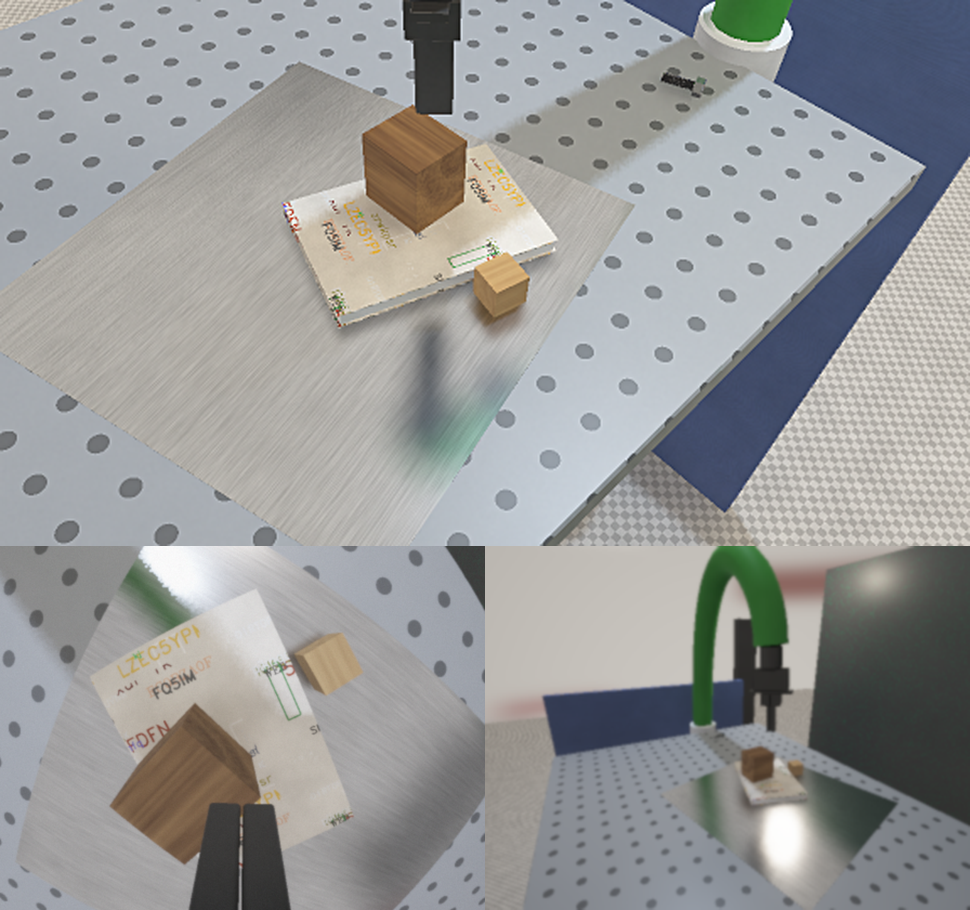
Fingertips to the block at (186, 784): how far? 5 centimeters.
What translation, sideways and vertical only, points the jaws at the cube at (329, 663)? Right by 5 centimeters, then up by 5 centimeters.
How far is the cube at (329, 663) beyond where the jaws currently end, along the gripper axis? 10 centimeters.
